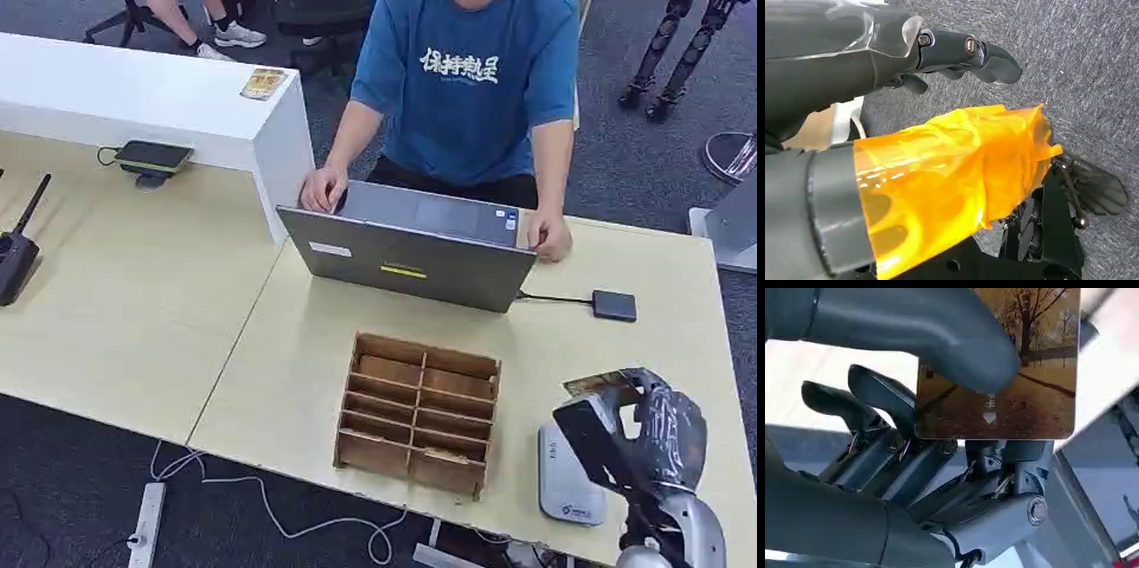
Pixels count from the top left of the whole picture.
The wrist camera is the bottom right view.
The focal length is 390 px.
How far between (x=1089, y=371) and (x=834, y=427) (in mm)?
297

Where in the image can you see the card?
(1011, 314)

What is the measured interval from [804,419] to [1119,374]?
37.7 cm

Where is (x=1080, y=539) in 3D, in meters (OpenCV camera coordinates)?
(0.471, 0.406, 1.374)

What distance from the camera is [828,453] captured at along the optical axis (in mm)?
430

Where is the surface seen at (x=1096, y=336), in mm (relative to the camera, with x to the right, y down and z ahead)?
(153, -98, 395)

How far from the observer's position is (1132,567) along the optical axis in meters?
1.75

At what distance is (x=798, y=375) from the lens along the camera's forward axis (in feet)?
1.09

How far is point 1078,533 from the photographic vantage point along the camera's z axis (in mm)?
1388

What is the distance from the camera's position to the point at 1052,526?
1371 millimetres

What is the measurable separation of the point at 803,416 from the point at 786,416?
14mm

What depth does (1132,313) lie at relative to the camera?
39.7cm

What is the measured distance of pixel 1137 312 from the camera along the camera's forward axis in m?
0.40

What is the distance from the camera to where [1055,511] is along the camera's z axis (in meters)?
1.42
